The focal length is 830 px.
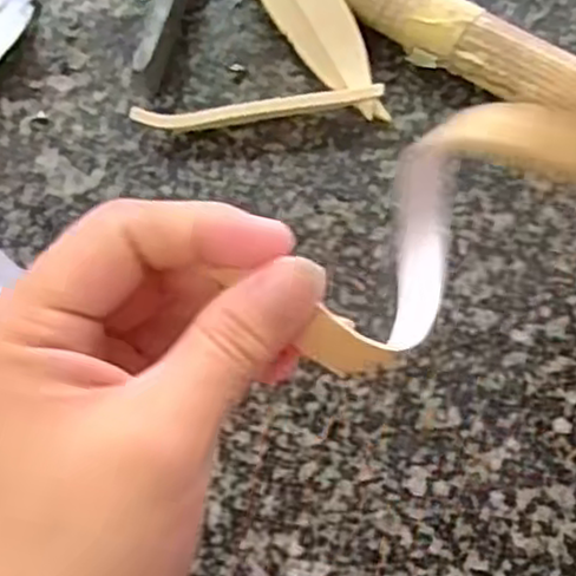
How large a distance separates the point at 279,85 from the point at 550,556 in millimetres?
193

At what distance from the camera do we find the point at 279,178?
1.007 feet

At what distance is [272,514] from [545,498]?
0.091 m

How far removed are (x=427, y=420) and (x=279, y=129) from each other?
0.397 feet

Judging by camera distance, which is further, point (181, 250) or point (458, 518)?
point (458, 518)

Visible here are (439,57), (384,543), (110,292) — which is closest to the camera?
(110,292)

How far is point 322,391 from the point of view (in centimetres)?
28.4

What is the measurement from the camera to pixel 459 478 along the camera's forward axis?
0.896 feet

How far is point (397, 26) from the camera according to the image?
302 mm

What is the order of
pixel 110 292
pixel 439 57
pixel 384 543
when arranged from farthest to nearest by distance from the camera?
pixel 439 57 → pixel 384 543 → pixel 110 292

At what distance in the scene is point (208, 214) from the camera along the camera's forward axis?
0.186 m

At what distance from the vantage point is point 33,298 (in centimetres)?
17.5

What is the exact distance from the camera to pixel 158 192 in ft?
1.015

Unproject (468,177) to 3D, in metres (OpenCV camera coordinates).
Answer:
(0.066, -0.041, 0.303)

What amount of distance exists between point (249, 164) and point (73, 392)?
0.511 feet

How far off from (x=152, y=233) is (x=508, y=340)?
15.0 centimetres

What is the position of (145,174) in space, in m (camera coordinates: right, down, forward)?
(-0.052, -0.042, 0.312)

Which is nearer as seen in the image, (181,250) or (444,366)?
(181,250)

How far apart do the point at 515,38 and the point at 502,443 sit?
0.143 metres

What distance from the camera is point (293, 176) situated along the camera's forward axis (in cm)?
30.7

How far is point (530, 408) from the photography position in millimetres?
278

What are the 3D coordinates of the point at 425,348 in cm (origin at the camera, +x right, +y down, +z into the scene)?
(4.8, 2.1, 28.6)

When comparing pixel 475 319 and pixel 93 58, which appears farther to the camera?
pixel 93 58
